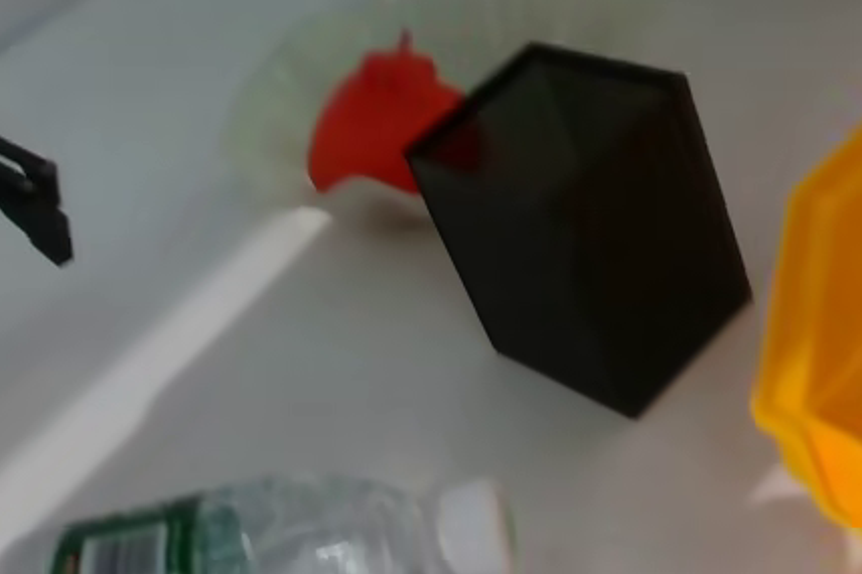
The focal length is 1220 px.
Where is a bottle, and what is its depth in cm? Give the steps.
Position in the image: (272, 532)
Edge pixels: (35, 534), (508, 534)
Apparent size = 508 - 35 = 473 px
Physical size ≈ 16.8 cm
Distance = focal length × physical size / apparent size = 1220 × 16.8 / 473 = 43.3 cm
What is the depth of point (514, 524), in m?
0.42
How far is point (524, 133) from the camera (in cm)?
43.3
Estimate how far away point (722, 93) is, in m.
0.57
